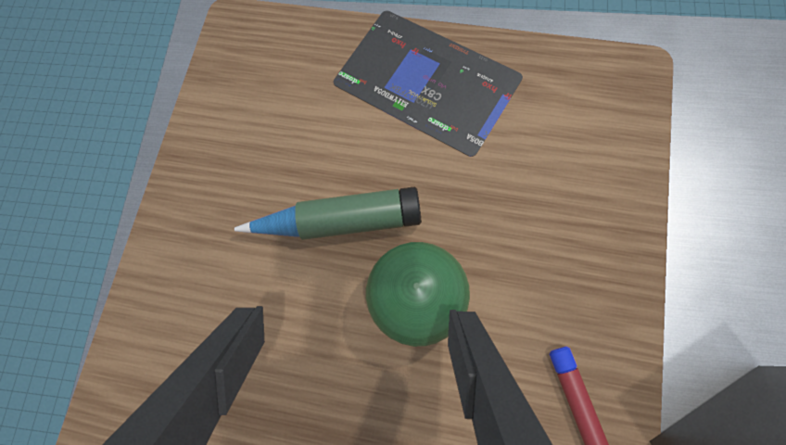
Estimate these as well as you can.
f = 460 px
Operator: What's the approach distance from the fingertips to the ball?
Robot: 0.016 m.
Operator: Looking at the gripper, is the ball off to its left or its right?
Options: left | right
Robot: right
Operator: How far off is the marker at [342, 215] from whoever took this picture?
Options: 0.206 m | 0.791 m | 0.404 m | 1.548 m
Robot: 0.206 m
